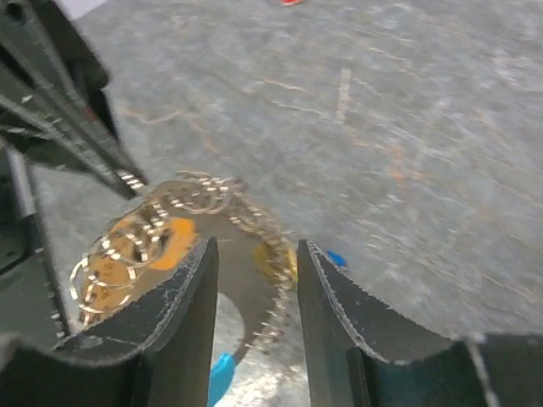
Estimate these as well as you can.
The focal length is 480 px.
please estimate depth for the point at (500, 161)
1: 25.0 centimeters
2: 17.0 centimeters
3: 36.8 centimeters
3

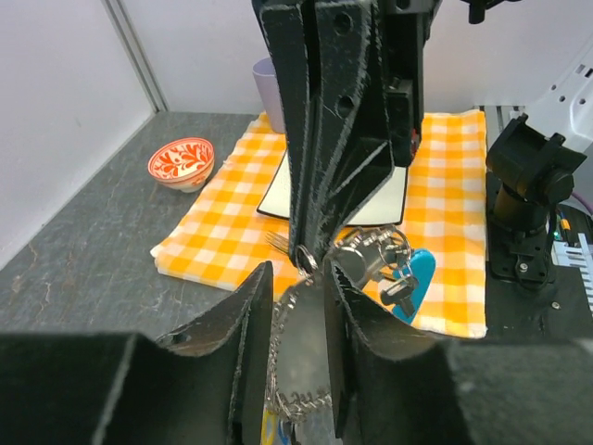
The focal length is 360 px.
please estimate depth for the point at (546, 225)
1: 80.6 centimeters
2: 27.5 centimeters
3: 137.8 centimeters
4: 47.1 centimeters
4

